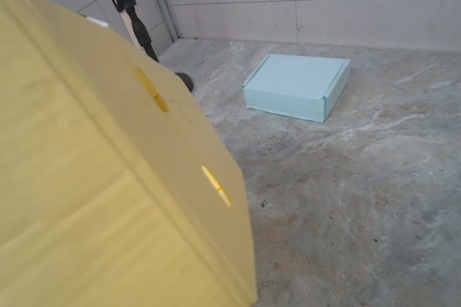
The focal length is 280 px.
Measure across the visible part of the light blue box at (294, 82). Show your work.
Actual size ≈ 11.4 cm
Edges: (288, 116), (300, 55)
Size in the image = √((300 − 288)² + (116 − 55)²) = 62 px
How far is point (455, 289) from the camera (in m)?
0.26
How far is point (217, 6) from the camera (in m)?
0.71
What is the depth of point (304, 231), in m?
0.34
